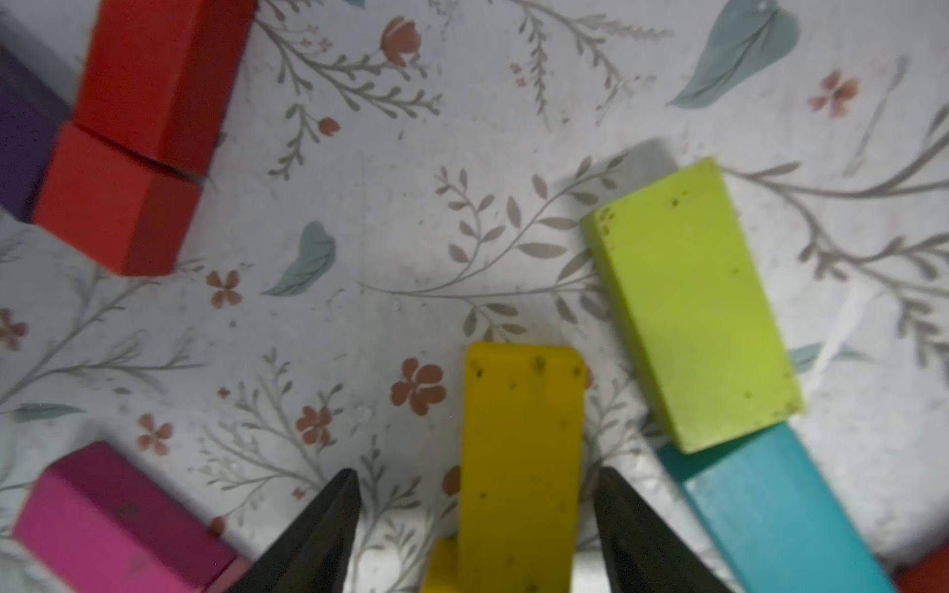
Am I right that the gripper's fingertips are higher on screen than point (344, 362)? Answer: No.
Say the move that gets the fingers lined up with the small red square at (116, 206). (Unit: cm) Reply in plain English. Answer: Needs 9.7 cm to the left and 6.8 cm up to point at the small red square at (116, 206).
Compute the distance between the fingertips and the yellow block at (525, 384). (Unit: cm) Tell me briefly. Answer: Estimated at 3.6 cm.
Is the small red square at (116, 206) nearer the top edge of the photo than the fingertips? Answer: Yes.
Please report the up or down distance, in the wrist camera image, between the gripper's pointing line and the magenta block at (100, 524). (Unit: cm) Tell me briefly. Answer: Moving 1.5 cm down aligns it.
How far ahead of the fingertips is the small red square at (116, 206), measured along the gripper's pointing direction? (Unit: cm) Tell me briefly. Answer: Something like 2.8 cm.
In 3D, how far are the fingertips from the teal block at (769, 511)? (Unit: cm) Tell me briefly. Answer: Looks like 7.3 cm.
